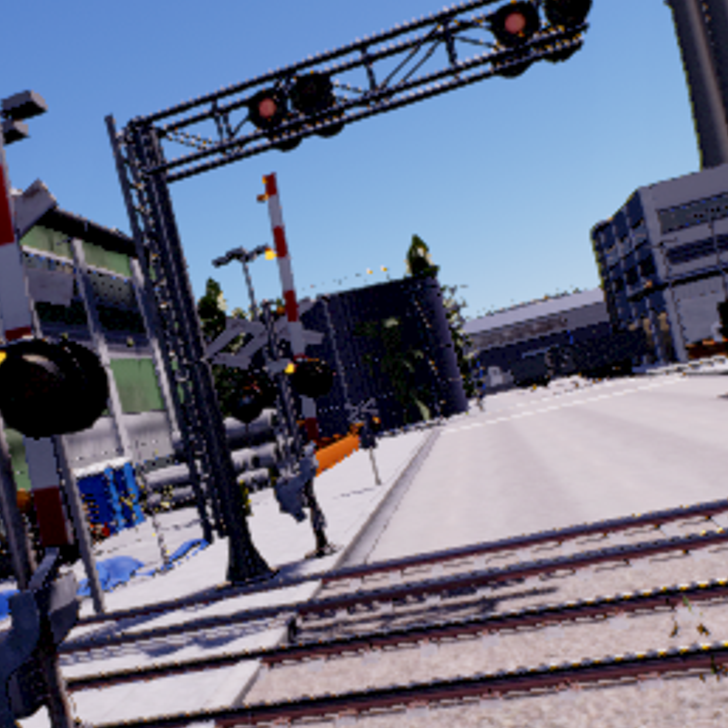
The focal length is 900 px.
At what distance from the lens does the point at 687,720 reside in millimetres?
7288

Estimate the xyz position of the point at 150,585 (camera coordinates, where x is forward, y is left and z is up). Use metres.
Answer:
(18.50, 4.60, -4.76)

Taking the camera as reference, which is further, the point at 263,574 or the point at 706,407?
the point at 706,407

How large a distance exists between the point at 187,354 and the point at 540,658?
9.43 m

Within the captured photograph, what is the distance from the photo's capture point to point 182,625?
43.0 ft

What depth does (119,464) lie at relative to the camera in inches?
1448

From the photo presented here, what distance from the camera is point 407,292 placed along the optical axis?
255 feet

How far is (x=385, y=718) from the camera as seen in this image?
8196 millimetres

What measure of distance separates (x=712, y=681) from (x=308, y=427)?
10896 mm

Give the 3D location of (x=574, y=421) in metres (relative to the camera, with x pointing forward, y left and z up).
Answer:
(42.49, -8.98, -2.79)

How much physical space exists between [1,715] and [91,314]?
38.0 metres

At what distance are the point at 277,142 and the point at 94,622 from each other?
9.37m

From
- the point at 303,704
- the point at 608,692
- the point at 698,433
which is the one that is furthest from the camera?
the point at 698,433

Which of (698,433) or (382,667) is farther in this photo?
(698,433)

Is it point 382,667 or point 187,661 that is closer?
point 382,667

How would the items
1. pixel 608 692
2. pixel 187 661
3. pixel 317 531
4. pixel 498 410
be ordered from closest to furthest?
pixel 608 692 → pixel 187 661 → pixel 317 531 → pixel 498 410

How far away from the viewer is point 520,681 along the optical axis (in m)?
8.27

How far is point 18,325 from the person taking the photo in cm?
674

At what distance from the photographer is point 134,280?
166 feet

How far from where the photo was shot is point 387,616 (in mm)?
12374

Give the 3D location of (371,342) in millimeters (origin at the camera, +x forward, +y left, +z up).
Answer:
(76358, -12, 1483)

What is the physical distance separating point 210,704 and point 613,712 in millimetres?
4021

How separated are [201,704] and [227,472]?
24.2 feet
